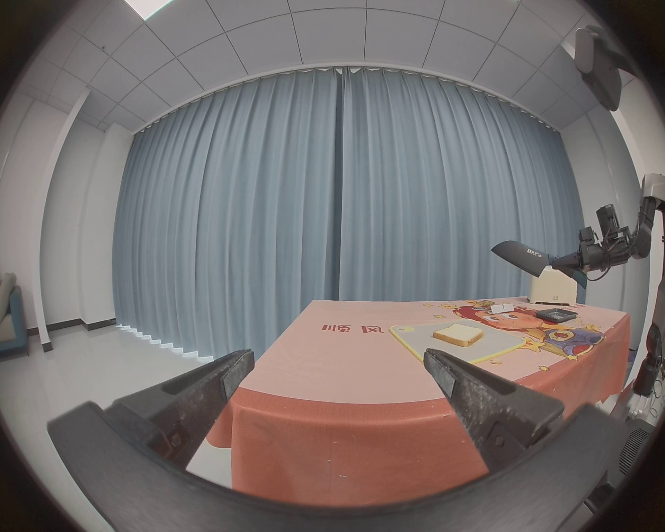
Camera-to-pixel 461,123 range? Roughly is fine. Reply in plain English.
Answer: The z-distance from the camera to pixel 461,123 is 110 centimetres.
Distance between pixel 210,343 and pixel 249,340 please
Roughly is fine. Reply in plain English.
Answer: Going straight from pixel 210,343 to pixel 249,340 covers 42 centimetres.
I'm wondering how far pixel 378,251 is from pixel 373,267. Roughly is fine. Reply in plain English.
Answer: Taking depth into account, pixel 373,267 and pixel 378,251 are 11 centimetres apart.
